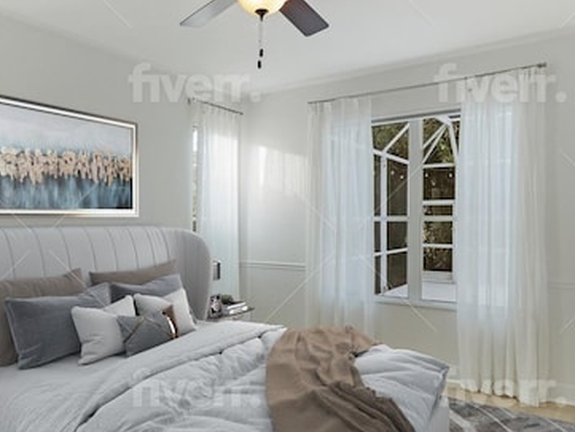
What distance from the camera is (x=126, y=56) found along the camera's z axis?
153 inches

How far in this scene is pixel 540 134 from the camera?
3787 millimetres

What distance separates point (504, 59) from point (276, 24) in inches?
73.0

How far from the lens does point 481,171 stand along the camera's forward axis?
13.1 ft

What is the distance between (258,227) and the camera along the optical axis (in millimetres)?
5245

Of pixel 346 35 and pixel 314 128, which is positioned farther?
pixel 314 128

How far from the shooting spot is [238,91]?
16.3ft

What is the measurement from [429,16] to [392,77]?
1130 millimetres

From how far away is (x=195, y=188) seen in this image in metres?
4.61

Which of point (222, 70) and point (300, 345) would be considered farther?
point (222, 70)

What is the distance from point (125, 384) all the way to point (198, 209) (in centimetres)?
274

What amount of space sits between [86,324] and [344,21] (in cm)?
256

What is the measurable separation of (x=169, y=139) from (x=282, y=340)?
2312 mm

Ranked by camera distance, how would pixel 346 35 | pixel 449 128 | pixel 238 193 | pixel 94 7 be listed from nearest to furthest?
pixel 94 7, pixel 346 35, pixel 449 128, pixel 238 193

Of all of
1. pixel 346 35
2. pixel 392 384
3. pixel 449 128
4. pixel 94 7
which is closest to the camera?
pixel 392 384

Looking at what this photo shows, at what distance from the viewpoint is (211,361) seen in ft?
7.93

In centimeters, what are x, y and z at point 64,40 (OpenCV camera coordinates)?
(-162, -127, 341)

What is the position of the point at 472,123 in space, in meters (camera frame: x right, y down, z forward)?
(1.46, -0.73, 4.05)

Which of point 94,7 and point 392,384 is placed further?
point 94,7

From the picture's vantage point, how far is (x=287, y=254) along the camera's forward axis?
16.6ft

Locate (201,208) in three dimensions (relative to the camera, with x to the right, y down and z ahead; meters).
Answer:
(-0.84, -0.08, 4.63)

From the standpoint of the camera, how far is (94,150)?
11.8 feet

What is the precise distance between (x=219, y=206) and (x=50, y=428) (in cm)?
321
